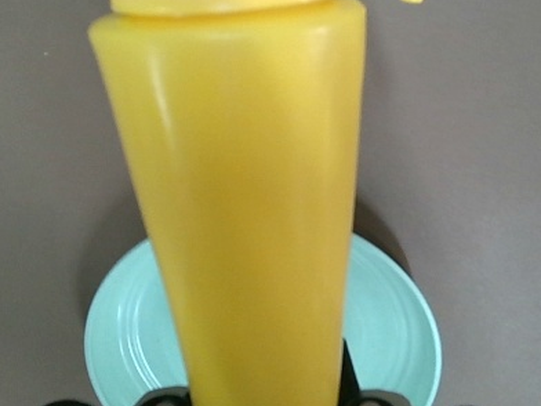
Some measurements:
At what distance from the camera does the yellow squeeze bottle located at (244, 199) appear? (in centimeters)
8.0 cm.
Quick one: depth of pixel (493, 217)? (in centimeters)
28.0 cm.
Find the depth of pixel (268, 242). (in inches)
3.3 in.
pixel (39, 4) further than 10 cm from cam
Yes.
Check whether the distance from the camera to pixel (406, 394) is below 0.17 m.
No.
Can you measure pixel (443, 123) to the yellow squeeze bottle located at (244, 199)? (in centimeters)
20.7 cm.
